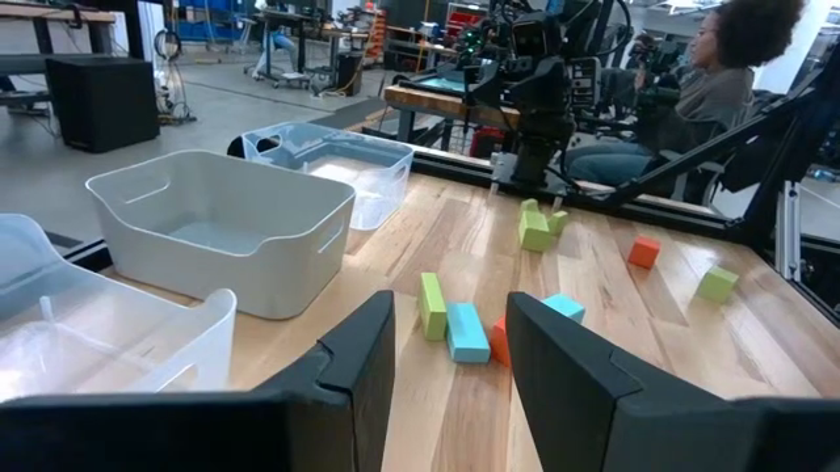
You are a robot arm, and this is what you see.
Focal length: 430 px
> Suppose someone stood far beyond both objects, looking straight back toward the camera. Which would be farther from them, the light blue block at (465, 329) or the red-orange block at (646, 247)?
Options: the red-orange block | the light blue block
the light blue block
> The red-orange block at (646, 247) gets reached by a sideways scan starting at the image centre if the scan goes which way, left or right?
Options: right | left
right
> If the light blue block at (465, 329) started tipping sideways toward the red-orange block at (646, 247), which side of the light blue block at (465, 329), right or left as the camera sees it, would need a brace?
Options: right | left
right
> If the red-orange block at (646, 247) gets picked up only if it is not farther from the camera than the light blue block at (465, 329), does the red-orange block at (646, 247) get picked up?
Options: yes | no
no
